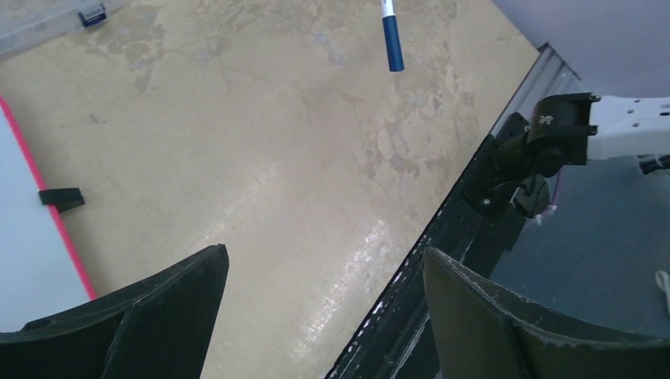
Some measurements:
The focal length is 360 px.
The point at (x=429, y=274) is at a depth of 0.130 m.
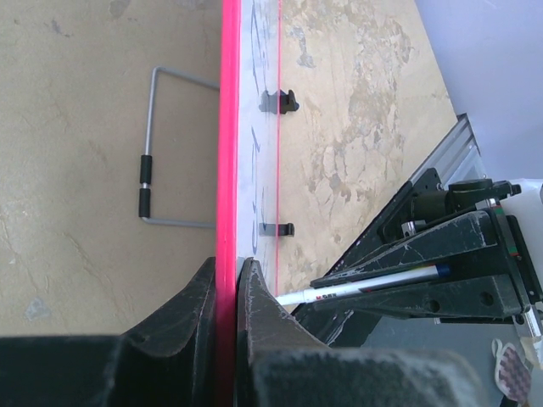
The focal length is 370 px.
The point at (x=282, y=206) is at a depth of 0.439 m.
